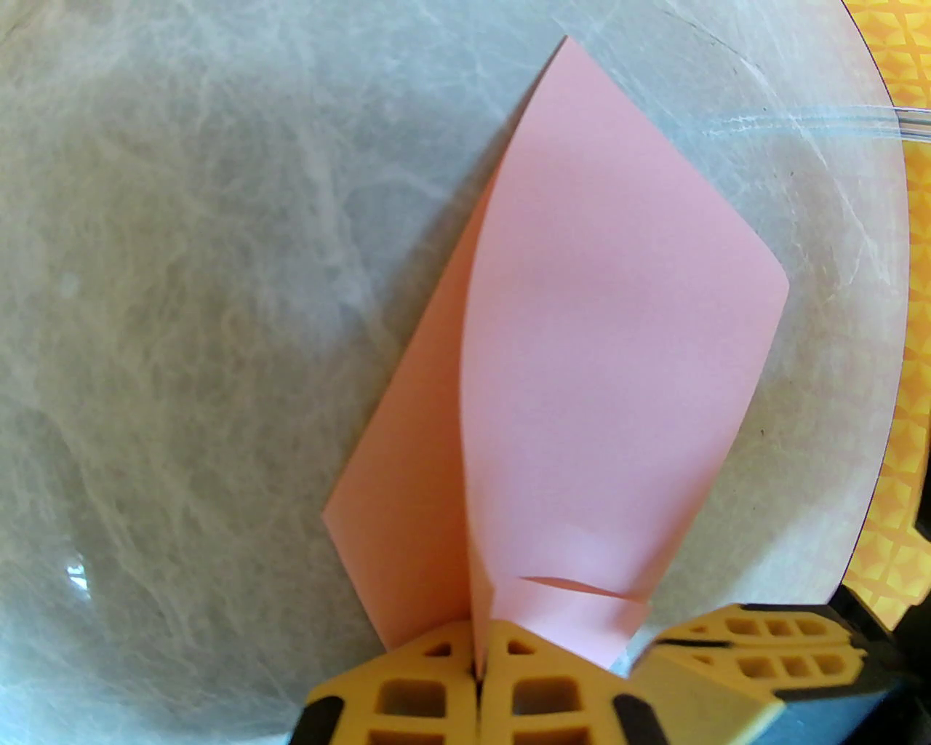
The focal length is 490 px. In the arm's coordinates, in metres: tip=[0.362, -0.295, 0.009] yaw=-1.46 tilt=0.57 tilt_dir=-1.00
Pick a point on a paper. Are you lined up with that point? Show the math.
Paper: pixel (596, 332)
Going straight down, the gripper lands at: (438, 616)
Offset right in the image ≈ 0.031 m
Offset up in the image ≈ 0.057 m
Image right, in the arm's axes = (cos(yaw), sin(yaw)) = (cos(-1.46), sin(-1.46)) = (0.111, -0.994)
Image up, in the arm's axes = (-sin(yaw), cos(yaw)) = (0.994, 0.111)
Move = offset right × image right + offset up × image up = 0.031 × (0.111, -0.994) + 0.057 × (0.994, 0.111) = (0.060, -0.024) m
Target = tip + move = (0.362, -0.295) + (0.060, -0.024) = (0.422, -0.319) m
Length of the move = √(0.060² + (-0.024)²) = 0.065 m
Lined up (within 0.02 m)? 0.065 ≥ 0.02, so no
